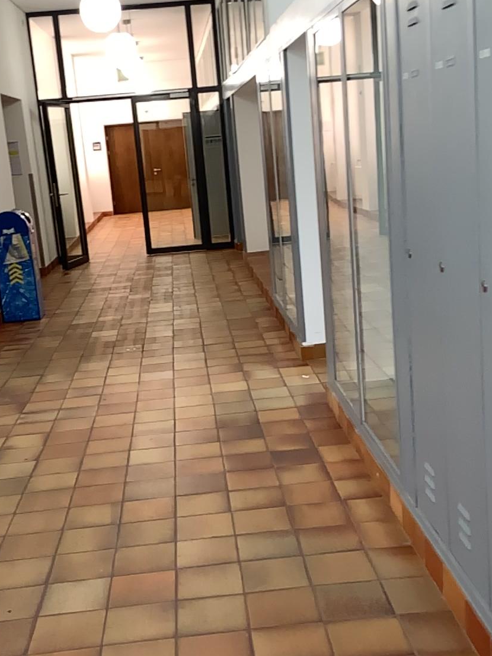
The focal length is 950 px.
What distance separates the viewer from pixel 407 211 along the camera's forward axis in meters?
3.34

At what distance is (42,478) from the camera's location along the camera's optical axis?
4710 millimetres

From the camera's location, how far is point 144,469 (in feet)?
15.5

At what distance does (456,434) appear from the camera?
3.00 meters

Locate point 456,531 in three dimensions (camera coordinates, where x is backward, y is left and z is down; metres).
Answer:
(-3.11, -0.69, 0.67)

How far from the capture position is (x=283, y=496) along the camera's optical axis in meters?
4.30

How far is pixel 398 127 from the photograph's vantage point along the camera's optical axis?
339 centimetres

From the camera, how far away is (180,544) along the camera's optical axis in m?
3.84

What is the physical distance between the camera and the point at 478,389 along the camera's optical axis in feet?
8.88

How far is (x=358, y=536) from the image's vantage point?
3.82 metres
